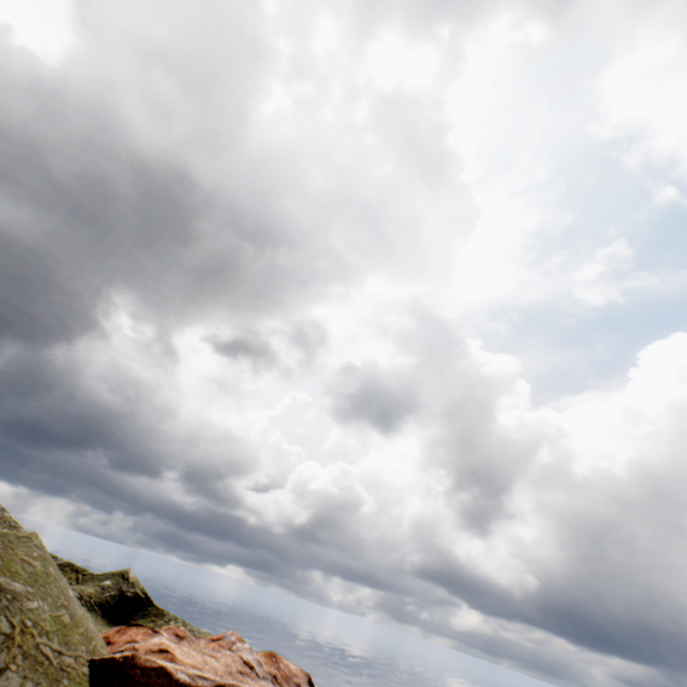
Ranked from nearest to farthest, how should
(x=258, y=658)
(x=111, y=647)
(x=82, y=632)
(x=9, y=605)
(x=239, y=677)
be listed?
(x=9, y=605) → (x=82, y=632) → (x=111, y=647) → (x=239, y=677) → (x=258, y=658)

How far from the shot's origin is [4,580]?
20669mm

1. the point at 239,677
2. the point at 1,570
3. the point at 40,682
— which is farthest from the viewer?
the point at 239,677

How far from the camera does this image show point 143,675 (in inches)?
843

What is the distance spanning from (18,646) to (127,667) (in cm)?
617

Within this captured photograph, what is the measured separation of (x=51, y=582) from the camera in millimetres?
23406

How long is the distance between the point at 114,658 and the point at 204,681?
5527 mm

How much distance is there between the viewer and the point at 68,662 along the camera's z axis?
797 inches

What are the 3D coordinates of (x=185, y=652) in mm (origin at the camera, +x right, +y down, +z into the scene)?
(-11421, 22059, 26583)

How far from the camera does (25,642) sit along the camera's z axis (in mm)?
18863

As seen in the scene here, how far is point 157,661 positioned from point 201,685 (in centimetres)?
300

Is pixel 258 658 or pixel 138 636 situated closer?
pixel 138 636

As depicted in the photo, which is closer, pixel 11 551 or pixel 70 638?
pixel 70 638

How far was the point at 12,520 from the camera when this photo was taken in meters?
46.5

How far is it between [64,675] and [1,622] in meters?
4.41

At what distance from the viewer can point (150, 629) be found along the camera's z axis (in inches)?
1086

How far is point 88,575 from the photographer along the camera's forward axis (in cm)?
4184

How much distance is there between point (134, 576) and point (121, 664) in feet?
76.8

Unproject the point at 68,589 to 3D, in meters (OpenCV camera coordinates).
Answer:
(-18.79, 16.70, 25.09)

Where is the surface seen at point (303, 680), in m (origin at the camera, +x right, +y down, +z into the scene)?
(-4.09, 32.98, 36.80)

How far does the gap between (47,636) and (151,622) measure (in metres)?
21.0

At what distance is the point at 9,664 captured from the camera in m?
17.4

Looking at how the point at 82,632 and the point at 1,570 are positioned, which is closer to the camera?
the point at 1,570
